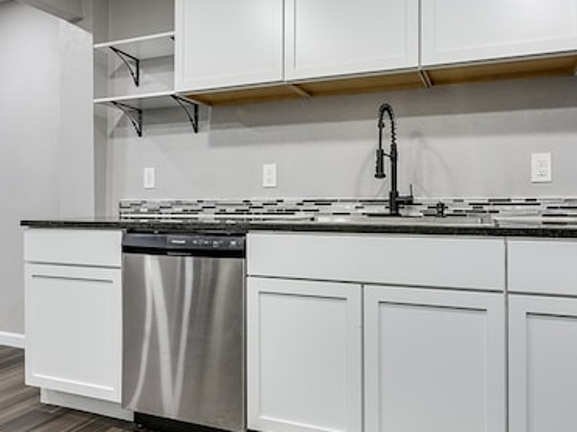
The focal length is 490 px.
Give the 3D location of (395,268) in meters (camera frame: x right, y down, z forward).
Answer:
(0.35, 0.17, 1.56)

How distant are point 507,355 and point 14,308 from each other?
124 inches

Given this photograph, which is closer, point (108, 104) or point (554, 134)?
point (554, 134)

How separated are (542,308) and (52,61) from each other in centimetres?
314

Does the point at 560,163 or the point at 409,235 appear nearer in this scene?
the point at 409,235

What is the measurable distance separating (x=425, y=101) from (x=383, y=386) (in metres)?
1.24

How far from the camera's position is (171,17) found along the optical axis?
272cm

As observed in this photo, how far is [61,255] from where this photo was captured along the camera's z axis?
2209 mm

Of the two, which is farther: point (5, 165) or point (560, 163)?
point (5, 165)

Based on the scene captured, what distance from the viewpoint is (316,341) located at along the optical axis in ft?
5.55

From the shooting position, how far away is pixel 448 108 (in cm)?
210

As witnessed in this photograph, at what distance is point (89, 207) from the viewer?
2835mm

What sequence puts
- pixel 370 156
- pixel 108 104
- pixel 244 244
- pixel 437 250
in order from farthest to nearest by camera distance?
pixel 108 104 > pixel 370 156 > pixel 244 244 > pixel 437 250

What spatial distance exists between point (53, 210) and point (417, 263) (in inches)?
100

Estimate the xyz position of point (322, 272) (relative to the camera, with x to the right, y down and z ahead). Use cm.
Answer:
(12, 19, 167)

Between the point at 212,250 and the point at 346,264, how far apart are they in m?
0.53

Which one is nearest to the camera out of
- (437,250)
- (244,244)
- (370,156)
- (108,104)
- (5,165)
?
(437,250)

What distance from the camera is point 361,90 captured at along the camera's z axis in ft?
7.33

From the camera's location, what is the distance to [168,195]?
2743 millimetres

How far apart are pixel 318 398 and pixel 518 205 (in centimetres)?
112

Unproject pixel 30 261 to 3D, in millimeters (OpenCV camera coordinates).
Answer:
(-1176, 208, 2294)

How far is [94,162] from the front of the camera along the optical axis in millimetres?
2821

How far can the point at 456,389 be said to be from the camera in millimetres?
1496
